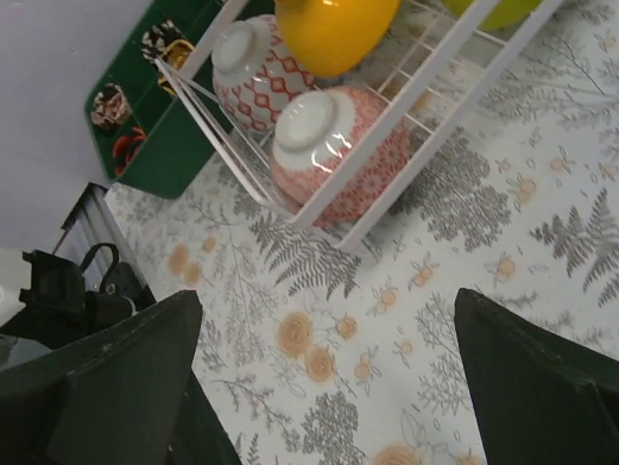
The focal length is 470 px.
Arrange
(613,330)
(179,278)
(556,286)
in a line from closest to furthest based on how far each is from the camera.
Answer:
(613,330)
(556,286)
(179,278)

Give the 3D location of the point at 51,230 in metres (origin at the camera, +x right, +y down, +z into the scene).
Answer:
(-0.428, -0.004, 0.790)

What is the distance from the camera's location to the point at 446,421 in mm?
308

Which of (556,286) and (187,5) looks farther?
(187,5)

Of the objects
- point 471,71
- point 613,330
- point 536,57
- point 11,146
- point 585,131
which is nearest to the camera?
point 613,330

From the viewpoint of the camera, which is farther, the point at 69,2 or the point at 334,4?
the point at 69,2

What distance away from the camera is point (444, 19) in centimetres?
42.3

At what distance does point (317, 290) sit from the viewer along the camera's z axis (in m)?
0.415

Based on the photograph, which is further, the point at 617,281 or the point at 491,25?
the point at 491,25

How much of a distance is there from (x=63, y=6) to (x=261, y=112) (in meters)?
0.396

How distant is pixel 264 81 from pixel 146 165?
8.13 inches

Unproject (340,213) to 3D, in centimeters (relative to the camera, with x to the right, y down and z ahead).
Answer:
(2.3, -1.4, 33.9)

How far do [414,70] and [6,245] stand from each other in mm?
697

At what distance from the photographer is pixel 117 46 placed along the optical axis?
693 mm

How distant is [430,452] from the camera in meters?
0.307

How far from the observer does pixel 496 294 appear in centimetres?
31.4

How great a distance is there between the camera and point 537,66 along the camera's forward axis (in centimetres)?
35.0

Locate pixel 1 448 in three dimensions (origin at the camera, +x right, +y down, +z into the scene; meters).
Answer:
(-0.040, 0.028, 0.062)

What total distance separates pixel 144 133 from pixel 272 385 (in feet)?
1.211

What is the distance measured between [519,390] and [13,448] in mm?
90

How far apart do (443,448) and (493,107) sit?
0.838 feet

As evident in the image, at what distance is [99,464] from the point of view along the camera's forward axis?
87 millimetres

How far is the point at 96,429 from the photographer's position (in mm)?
86
